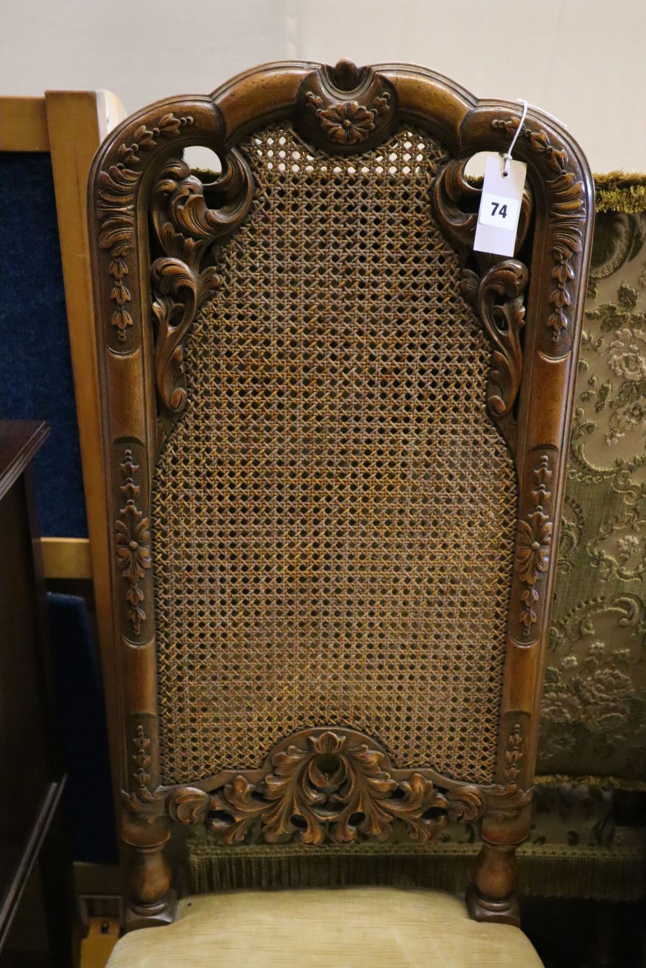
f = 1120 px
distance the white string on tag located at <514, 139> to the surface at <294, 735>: 54 centimetres
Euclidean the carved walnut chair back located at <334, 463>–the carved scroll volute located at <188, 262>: 20 centimetres
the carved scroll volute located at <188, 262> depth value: 88 centimetres
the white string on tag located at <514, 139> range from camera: 85 centimetres
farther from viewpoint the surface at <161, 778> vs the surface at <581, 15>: The surface at <581, 15>
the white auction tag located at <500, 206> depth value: 87 centimetres
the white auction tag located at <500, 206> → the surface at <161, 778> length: 57 centimetres
